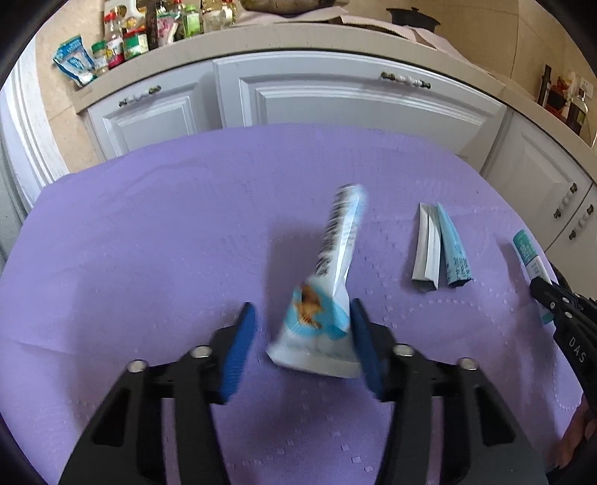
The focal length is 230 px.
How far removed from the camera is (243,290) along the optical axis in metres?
0.14

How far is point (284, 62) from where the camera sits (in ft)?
1.07

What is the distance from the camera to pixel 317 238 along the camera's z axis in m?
0.17

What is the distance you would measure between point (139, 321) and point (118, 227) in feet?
0.37

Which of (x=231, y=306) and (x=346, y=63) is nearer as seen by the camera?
(x=231, y=306)

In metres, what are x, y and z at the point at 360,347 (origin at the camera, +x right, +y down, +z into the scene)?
(0.027, 0.043, 0.094)

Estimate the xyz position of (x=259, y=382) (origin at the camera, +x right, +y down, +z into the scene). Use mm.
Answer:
(-22, 70, 106)

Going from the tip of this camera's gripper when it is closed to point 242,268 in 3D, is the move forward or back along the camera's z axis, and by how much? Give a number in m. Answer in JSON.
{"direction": "forward", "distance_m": 0.019}

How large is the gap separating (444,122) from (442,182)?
0.40 meters

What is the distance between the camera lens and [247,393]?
10.2 cm

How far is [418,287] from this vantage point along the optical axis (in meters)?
0.14

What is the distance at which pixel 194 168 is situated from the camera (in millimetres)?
224

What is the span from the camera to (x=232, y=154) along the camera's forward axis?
0.780 ft

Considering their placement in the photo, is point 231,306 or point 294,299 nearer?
point 294,299

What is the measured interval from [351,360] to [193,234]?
0.14 m

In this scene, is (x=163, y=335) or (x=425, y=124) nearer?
(x=163, y=335)

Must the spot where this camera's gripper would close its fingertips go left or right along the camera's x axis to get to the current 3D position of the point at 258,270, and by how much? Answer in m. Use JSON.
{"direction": "left", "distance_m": 0.028}

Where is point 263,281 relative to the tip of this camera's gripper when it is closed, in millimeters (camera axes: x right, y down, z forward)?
(-24, -15, 14)

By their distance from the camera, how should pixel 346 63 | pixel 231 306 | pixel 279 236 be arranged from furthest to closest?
1. pixel 346 63
2. pixel 279 236
3. pixel 231 306

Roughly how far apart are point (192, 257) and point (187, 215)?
0.161ft

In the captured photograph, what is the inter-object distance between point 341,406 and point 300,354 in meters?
0.04

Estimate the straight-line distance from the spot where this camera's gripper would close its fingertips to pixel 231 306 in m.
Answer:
0.04

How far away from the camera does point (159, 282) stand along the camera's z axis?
0.14 metres

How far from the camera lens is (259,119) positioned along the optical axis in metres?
0.43

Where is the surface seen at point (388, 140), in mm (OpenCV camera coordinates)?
(120, -153, 273)

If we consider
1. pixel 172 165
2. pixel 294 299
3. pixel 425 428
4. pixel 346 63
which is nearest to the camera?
pixel 425 428

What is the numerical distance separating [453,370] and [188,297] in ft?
0.49
